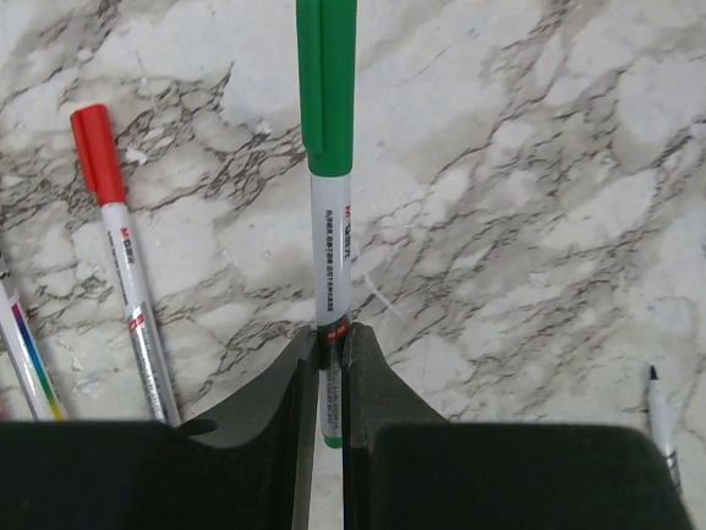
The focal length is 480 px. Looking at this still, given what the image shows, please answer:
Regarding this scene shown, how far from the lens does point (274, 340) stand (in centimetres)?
20.8

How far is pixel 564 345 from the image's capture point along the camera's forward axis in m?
0.23

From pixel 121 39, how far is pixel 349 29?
0.15 meters

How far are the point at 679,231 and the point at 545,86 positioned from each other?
104mm

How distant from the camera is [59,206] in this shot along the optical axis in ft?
0.65

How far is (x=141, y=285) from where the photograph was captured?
0.19m

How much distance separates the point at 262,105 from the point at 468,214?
10.6 centimetres

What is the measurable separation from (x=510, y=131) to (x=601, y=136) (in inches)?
1.96

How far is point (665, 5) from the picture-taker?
9.98 inches

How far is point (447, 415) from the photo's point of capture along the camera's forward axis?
219 millimetres

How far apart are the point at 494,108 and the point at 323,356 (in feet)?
0.52

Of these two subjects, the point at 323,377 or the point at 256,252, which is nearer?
the point at 323,377

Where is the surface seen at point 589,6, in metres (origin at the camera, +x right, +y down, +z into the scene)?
(0.121, -0.132, 0.246)

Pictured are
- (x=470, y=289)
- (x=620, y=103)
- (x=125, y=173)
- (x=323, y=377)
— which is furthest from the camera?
(x=620, y=103)

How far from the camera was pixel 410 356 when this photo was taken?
0.715 feet

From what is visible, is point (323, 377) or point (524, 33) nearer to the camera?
point (323, 377)

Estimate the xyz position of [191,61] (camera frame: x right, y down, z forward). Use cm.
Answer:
(-7.0, -8.8, 21.0)

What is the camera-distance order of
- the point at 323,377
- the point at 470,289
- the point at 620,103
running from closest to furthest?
the point at 323,377, the point at 470,289, the point at 620,103

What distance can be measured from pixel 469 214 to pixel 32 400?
7.81 inches

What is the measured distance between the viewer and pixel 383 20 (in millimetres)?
226

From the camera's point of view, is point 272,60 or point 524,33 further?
point 524,33

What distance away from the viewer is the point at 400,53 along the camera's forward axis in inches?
8.93

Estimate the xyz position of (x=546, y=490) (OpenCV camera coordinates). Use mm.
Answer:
(13, 15, 31)
